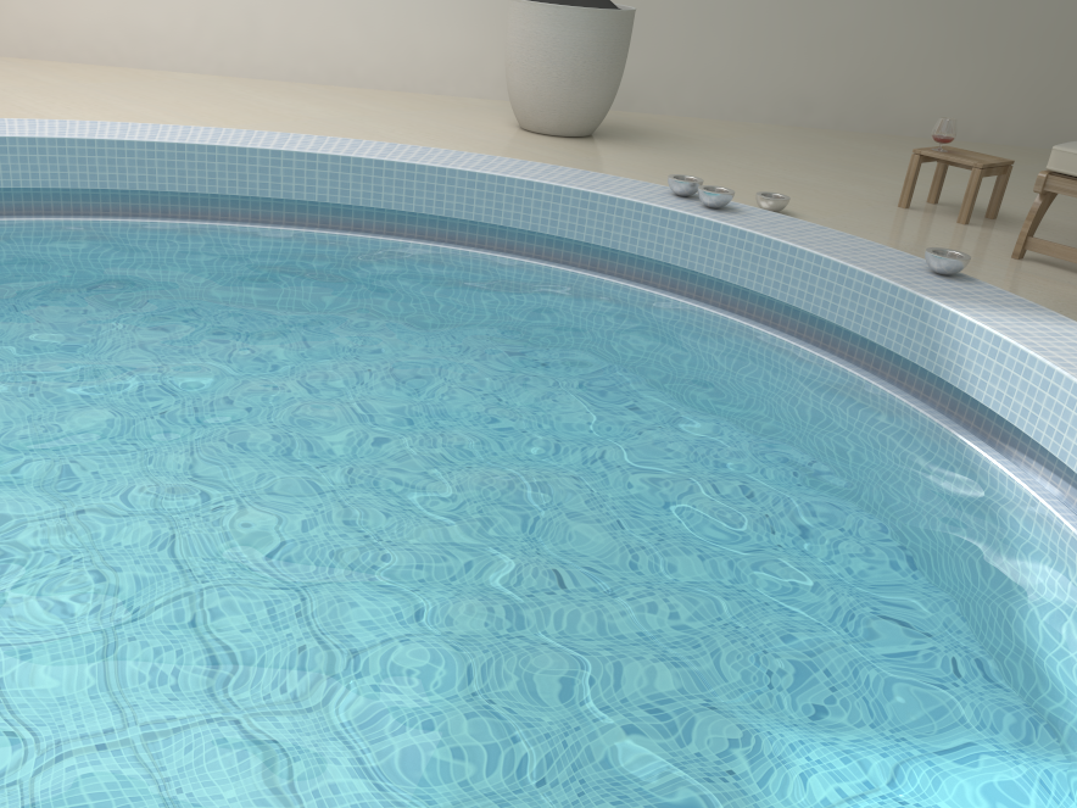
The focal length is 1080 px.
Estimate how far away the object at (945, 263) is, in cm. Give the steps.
Opposite edges: (925, 253), (969, 261)
Physical size ≈ 14.8 cm
Apparent size = √((969 − 925)² + (261 − 253)²) = 45 px
Depth = focal length × physical size / apparent size = 1080 × 14.8 / 45 = 355.2 cm
